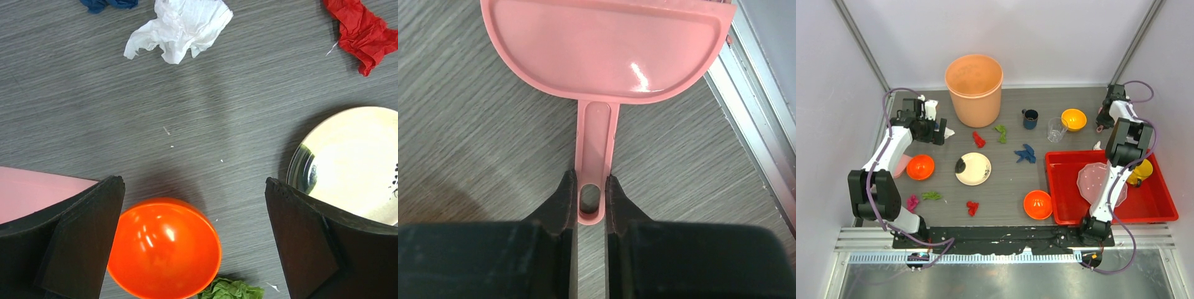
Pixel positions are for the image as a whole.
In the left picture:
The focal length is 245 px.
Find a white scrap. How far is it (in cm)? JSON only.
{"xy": [179, 28], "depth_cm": 20.2}
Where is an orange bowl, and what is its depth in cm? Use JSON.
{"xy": [163, 246], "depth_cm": 25.9}
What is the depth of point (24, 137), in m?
0.254
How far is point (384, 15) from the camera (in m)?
0.227
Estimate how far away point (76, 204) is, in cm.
9.6
